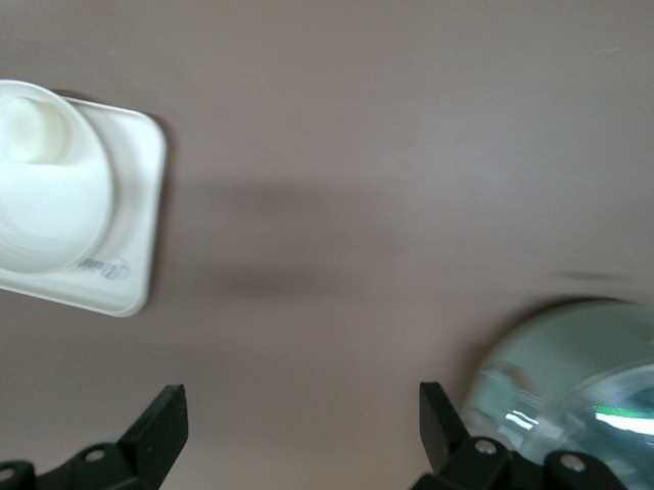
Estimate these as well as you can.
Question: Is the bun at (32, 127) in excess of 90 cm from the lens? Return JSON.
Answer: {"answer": false}

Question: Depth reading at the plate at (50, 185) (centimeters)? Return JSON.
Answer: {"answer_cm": 42.3}

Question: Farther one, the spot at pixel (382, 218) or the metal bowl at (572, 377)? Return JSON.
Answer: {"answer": "spot at pixel (382, 218)"}

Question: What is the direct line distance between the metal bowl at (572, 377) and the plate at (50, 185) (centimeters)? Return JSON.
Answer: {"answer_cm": 52.6}

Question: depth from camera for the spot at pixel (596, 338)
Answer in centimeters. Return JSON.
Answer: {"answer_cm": 31.1}

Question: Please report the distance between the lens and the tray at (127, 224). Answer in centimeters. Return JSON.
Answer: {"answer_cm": 42.1}

